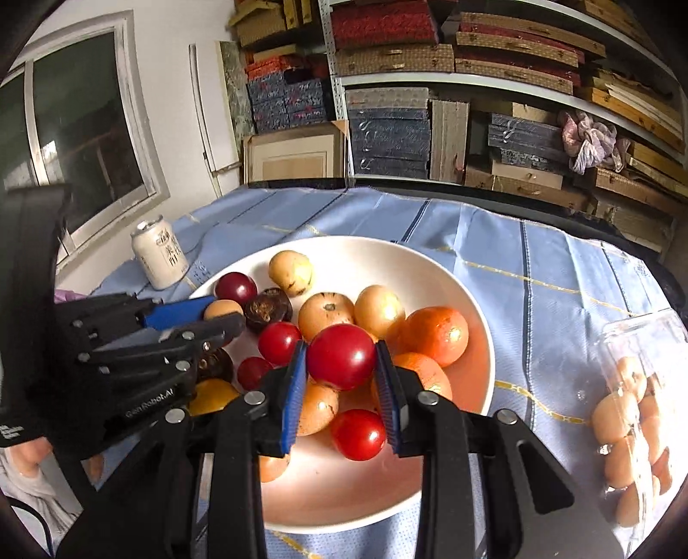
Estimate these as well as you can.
[request] Depth of the point at (381, 216) from the viewer (m)? Round it. Return JSON.
[reply] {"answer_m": 0.39}
[request] How far does the camera sit from the point at (331, 229) (m)? Round it. Return JSON.
[reply] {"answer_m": 0.37}
[request] camera to the point at (347, 449) distance pls
[m] Round it. Return JSON.
[reply] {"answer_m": 0.12}
